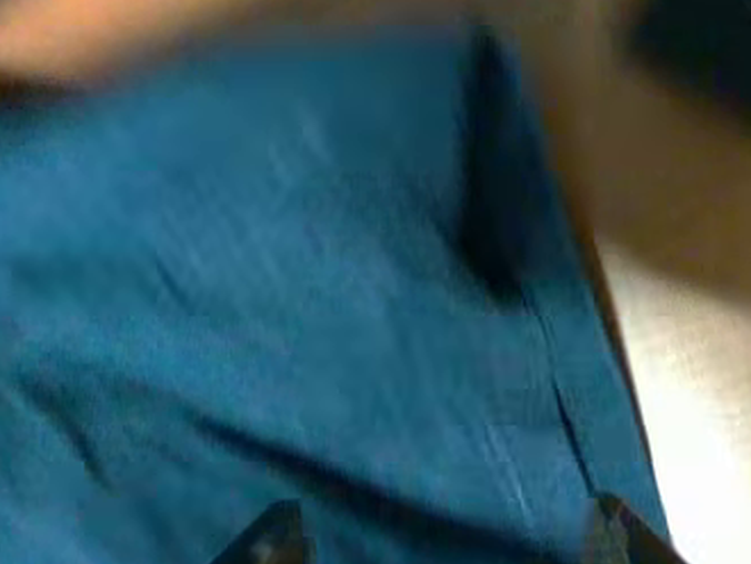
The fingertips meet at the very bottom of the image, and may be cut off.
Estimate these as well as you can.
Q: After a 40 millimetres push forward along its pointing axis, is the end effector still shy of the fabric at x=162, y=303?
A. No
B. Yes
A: B
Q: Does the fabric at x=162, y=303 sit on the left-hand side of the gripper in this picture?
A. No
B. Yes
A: B
